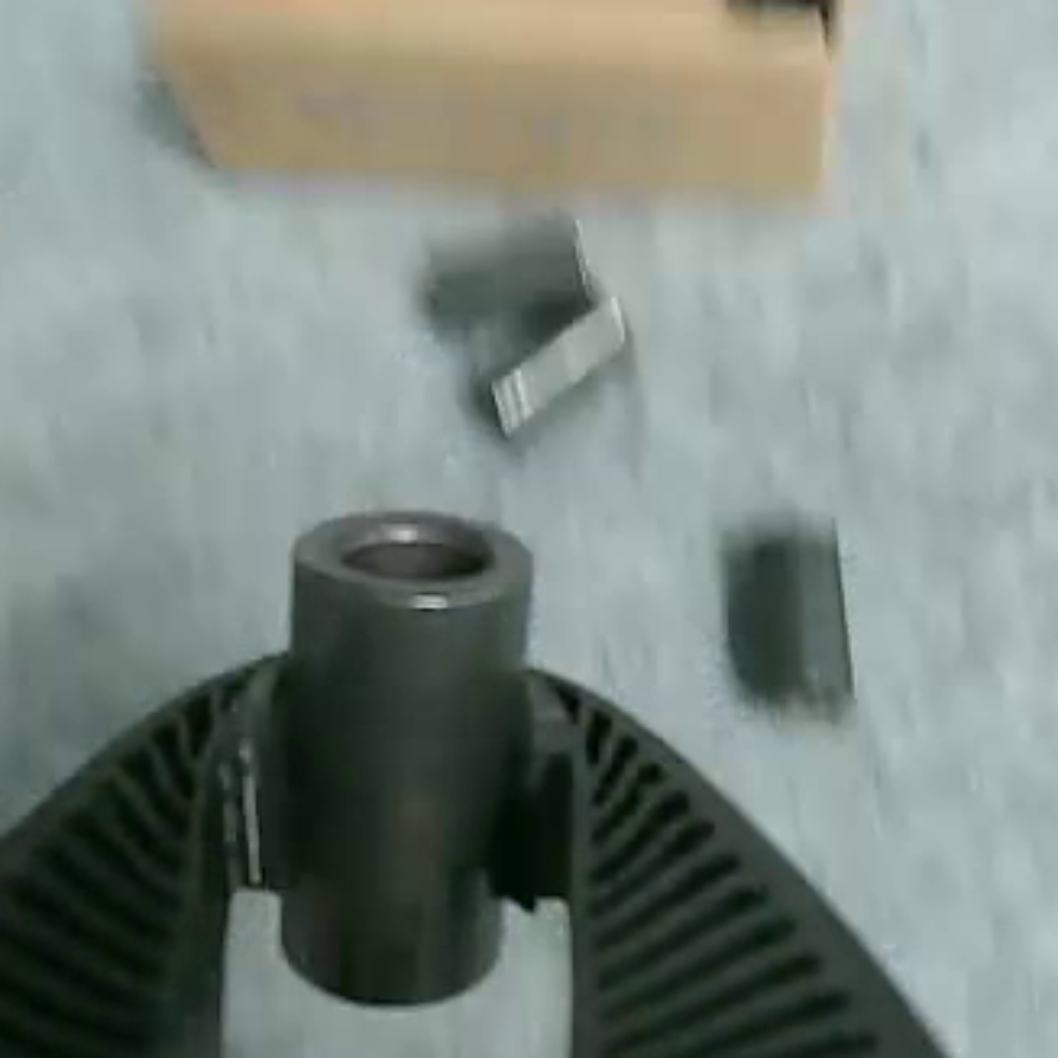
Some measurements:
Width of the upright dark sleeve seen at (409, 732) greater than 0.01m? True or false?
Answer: true
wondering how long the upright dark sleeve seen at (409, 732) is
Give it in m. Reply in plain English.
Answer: The longest side of the upright dark sleeve seen at (409, 732) is approximately 0.040m.
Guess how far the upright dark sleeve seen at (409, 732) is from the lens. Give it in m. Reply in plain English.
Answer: Seen from the camera, the upright dark sleeve seen at (409, 732) lies at a depth of 0.112m.
